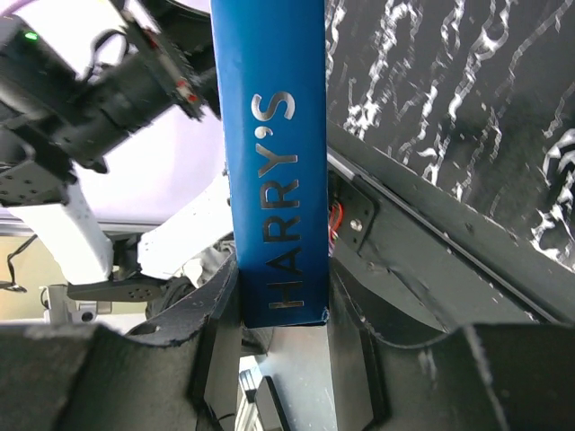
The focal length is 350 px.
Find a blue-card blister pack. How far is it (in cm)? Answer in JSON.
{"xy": [268, 42], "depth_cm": 10.1}
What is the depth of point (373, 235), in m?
0.42
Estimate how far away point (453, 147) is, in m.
0.33
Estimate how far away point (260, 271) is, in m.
0.12
